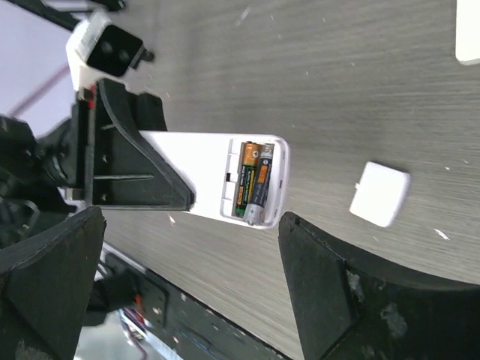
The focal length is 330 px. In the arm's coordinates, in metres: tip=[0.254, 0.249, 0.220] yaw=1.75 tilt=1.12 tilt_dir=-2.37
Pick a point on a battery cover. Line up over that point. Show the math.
Battery cover: at (381, 194)
Where the gripper would land: (258, 208)
Error right in the image ≈ 0.012 m
Error up in the image ≈ 0.002 m
Image right, in the arm's axes = (cos(yaw), sin(yaw)) = (cos(1.75), sin(1.75)) = (-0.178, 0.984)
Image up, in the arm's axes = (-sin(yaw), cos(yaw)) = (-0.984, -0.178)
Move = error right × image right + error up × image up = 0.012 × (-0.178, 0.984) + 0.002 × (-0.984, -0.178) = (-0.004, 0.011) m
New position = tip + move = (0.254, 0.249) + (-0.004, 0.011) = (0.250, 0.260) m
Length of the move = √((-0.004)² + 0.011²) = 0.012 m
Lined up to begin with (within 0.02 m)? 0.012 < 0.02, so yes
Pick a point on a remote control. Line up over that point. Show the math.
Remote control: at (192, 180)
Where the gripper would land: (258, 208)
Error right in the image ≈ -0.048 m
Error up in the image ≈ 0.015 m
Image right, in the arm's axes = (cos(yaw), sin(yaw)) = (cos(1.75), sin(1.75)) = (-0.178, 0.984)
Image up, in the arm's axes = (-sin(yaw), cos(yaw)) = (-0.984, -0.178)
Move = error right × image right + error up × image up = -0.048 × (-0.178, 0.984) + 0.015 × (-0.984, -0.178) = (-0.006, -0.050) m
New position = tip + move = (0.254, 0.249) + (-0.006, -0.050) = (0.248, 0.199) m
Length of the move = √((-0.006)² + (-0.050)²) = 0.050 m
Lined up to begin with (within 0.02 m)? 0.050 ≥ 0.02, so no
